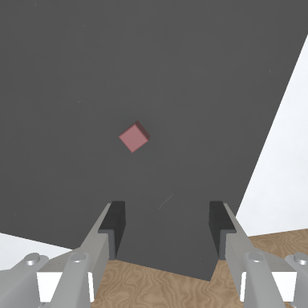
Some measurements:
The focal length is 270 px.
**Need to know if pixel [164, 250] is further from the camera than the block at pixel [134, 136].
A: Yes
B: No**
A

**which of pixel [220, 278] and pixel [274, 192] does the camera see from farther away
A: pixel [220, 278]
B: pixel [274, 192]**
A

**How far is pixel [297, 233] from where the picture was taken?
A: 166.3 centimetres
B: 86.6 centimetres**
B

